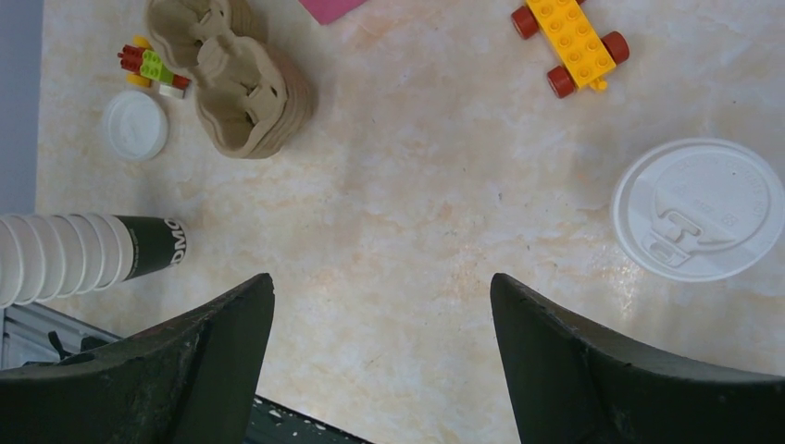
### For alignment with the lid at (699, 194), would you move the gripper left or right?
Right for the lid at (699, 194).

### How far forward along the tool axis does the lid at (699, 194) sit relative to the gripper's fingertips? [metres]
That'd be 0.085 metres.

